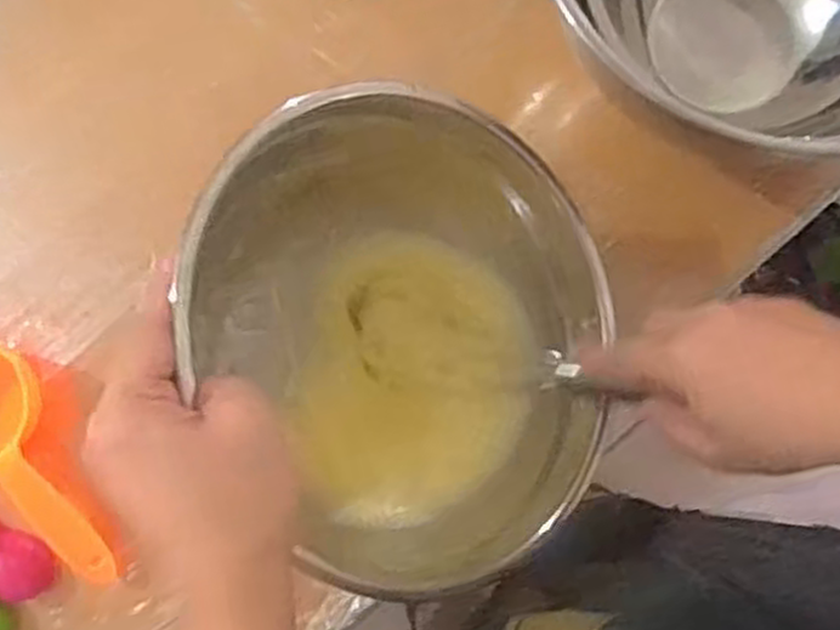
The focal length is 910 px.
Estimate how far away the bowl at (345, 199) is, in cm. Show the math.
Edge pixels: (391, 84), (394, 602)
Real size ≈ 26.6 cm
Apparent size = √((394 - 391)² + (602 - 84)²) = 518 px
Distance = focal length × real size / apparent size = 910 × 26.6 / 518 = 46.7 cm
